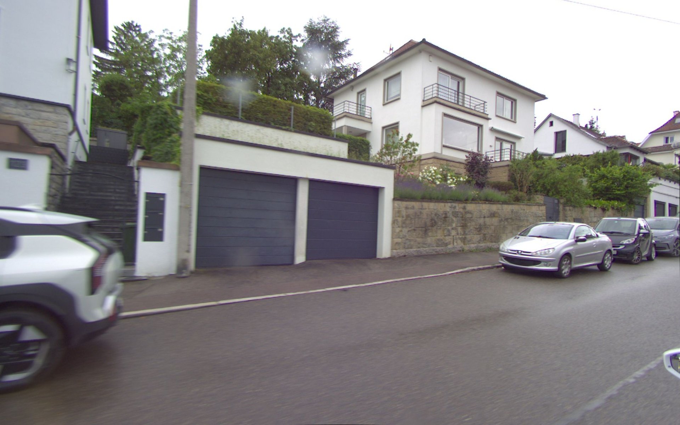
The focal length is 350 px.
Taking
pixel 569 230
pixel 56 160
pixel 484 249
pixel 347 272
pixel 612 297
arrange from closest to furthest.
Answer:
pixel 612 297, pixel 347 272, pixel 569 230, pixel 56 160, pixel 484 249

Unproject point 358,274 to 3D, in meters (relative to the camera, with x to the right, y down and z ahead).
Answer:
(0.39, 1.34, 8.21)

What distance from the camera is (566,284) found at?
772 centimetres

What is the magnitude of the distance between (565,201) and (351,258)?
13.8m

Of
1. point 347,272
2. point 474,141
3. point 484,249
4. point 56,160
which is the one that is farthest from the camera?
point 474,141

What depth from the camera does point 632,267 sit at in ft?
33.8

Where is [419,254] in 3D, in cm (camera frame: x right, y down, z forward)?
(252, 124, 1147)

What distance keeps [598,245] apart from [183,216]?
1108cm

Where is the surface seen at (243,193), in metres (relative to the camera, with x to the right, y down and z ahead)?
(-2.57, -0.54, 9.05)

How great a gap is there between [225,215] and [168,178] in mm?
1598

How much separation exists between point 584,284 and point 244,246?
26.7 feet

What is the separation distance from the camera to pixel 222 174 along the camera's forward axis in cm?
877

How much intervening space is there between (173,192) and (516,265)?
876cm

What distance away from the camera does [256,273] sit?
26.3 ft

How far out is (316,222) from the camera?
34.0 ft

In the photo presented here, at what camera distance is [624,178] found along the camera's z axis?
2221 centimetres

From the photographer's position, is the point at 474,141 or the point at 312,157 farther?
the point at 474,141

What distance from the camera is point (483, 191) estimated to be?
48.4 feet

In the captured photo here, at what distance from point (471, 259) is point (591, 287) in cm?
342

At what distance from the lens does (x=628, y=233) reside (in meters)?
12.0

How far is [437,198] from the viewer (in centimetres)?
1270

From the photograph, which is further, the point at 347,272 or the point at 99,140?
the point at 99,140
